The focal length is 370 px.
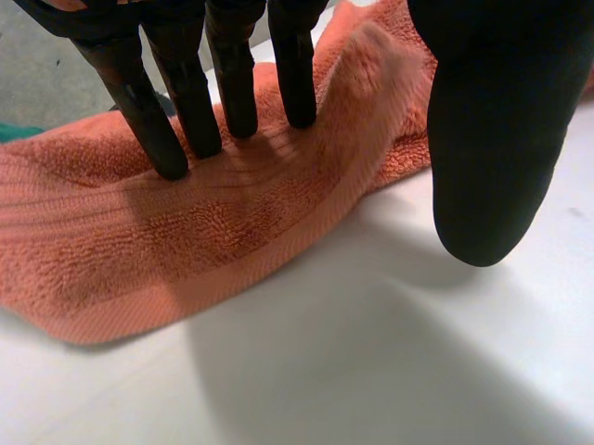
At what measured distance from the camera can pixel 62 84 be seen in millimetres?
526

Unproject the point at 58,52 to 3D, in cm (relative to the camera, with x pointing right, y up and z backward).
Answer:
(-33.7, 24.5, -51.0)

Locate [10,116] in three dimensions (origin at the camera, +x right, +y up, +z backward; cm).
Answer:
(-40.7, 15.5, -51.2)

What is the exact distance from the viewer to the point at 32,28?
1.601 feet

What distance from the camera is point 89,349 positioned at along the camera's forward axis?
0.468 feet

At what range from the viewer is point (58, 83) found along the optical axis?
52.3 centimetres

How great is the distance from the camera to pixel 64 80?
0.525 meters

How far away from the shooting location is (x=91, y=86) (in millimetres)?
543

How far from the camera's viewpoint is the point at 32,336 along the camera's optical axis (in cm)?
16.0

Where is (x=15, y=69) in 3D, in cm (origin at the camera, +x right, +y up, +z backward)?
(-38.8, 21.4, -49.6)

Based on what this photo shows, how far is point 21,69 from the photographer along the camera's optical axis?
1.637 ft

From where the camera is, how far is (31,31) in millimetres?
488
